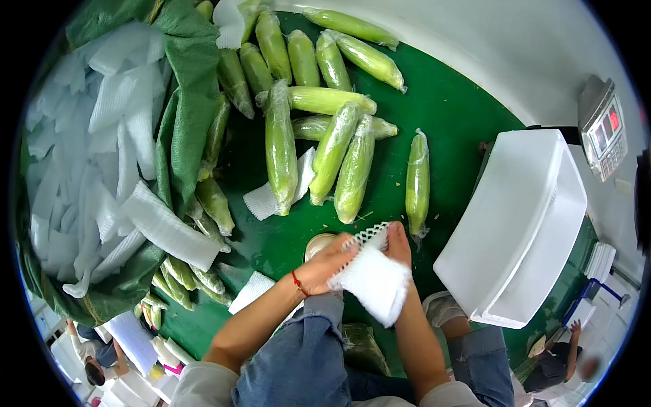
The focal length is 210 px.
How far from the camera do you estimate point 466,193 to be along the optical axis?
471mm

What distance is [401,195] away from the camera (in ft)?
1.553

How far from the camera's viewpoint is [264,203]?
46.1 cm

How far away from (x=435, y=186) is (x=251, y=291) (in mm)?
548

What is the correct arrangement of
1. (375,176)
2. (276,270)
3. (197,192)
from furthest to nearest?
1. (276,270)
2. (375,176)
3. (197,192)

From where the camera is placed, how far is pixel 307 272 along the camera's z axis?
12.96 inches

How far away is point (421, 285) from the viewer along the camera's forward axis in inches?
20.67

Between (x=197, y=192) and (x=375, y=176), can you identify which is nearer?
(x=197, y=192)

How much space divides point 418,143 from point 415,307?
32.6 centimetres

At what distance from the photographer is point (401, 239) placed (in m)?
0.354

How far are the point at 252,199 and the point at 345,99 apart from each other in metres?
0.299

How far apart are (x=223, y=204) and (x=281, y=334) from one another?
0.934ft

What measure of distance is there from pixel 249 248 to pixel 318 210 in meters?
0.212

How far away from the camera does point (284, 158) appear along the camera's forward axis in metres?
0.379

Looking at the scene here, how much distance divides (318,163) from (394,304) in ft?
0.908

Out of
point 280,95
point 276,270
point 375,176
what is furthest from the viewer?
point 276,270

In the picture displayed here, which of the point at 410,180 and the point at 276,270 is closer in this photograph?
the point at 410,180

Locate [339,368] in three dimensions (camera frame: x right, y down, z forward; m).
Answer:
(0.009, 0.215, 0.210)

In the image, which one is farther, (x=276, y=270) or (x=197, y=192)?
(x=276, y=270)

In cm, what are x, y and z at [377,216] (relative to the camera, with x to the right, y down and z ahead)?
(10.6, 3.1, 48.4)

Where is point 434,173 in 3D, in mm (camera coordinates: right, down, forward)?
(244, -71, 457)

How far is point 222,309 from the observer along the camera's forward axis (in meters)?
0.600

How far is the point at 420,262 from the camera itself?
0.512 meters
